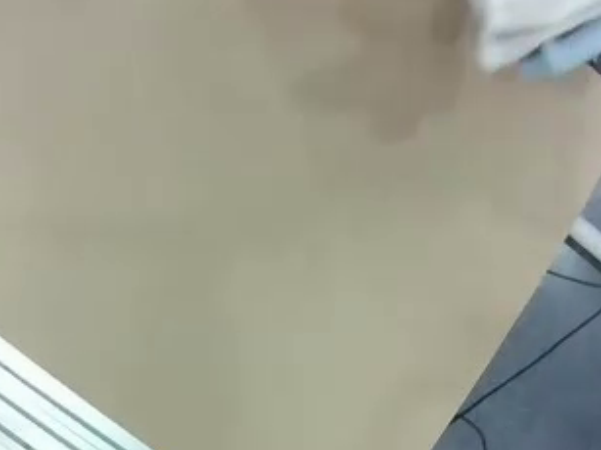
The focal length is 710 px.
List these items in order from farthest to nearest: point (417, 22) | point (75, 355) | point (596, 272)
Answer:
point (596, 272), point (417, 22), point (75, 355)

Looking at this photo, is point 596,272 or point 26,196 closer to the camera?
point 26,196

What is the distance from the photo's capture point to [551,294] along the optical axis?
5.365 feet

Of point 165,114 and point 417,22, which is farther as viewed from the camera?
point 417,22

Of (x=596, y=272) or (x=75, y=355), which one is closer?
(x=75, y=355)

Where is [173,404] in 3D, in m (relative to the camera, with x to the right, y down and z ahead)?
(-0.115, 0.162, 0.623)

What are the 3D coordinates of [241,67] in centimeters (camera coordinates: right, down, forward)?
(-5.6, -15.6, 68.8)

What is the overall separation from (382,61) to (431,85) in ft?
0.181

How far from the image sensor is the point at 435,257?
2.228ft

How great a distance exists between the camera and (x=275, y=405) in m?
0.635

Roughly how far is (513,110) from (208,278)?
36.2cm

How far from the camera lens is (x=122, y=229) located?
0.645m

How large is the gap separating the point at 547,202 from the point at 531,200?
0.018 meters

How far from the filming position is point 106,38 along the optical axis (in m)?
0.677

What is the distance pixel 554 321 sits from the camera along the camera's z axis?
1.624m

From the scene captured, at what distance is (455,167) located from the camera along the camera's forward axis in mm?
699

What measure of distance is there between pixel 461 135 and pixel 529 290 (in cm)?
16.9

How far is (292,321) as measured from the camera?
65.0 centimetres

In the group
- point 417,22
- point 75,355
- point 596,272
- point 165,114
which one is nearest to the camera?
point 75,355

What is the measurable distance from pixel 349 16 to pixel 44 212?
36.3 centimetres

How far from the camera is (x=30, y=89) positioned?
2.157 ft

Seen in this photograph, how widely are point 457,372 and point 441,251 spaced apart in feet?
0.387

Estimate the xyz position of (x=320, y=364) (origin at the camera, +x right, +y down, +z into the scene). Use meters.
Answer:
(0.019, 0.129, 0.646)
